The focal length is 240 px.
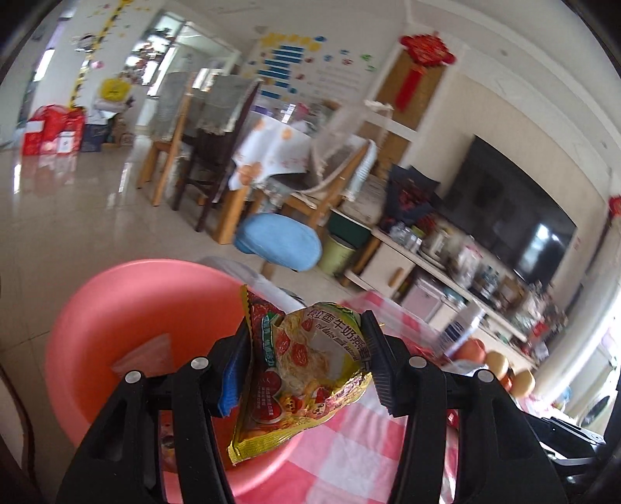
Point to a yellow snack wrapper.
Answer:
(307, 372)

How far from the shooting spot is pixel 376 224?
1574 millimetres

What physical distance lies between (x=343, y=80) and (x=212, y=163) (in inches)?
52.80

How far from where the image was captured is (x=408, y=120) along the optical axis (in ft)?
4.91

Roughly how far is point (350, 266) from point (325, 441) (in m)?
1.50

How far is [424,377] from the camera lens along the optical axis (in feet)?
0.21

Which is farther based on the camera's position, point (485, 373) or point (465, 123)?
point (465, 123)

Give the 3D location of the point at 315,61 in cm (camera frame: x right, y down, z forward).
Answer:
(3.1, -181.6, 166.8)

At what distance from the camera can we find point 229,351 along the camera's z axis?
0.272 ft

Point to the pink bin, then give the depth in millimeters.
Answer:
(128, 310), 192 millimeters

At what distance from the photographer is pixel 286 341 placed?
0.329ft

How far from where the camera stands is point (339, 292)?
1541 millimetres

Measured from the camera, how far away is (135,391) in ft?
0.17

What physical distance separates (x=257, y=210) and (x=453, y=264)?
1324 millimetres

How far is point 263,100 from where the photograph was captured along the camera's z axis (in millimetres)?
1236

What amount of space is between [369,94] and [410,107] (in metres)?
0.35

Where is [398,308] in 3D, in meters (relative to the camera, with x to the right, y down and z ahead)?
(0.211, 0.126, 0.551)

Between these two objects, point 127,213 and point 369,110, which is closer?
point 369,110

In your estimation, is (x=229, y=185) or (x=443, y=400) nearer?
(x=443, y=400)
